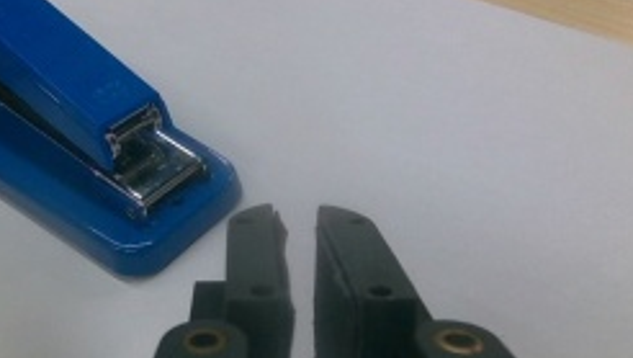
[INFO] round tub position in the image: No round tub in view
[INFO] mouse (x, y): No mouse visible
